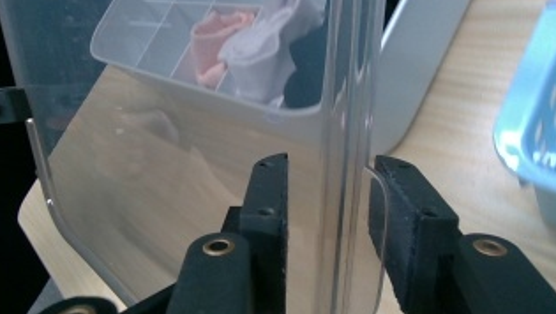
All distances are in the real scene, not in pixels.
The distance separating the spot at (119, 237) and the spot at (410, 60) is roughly 20.4 centimeters.
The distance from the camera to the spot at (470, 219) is 19.7 centimeters.
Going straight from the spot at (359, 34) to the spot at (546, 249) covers 16.0 centimeters.
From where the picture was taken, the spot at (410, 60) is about 21.0 centimeters away.
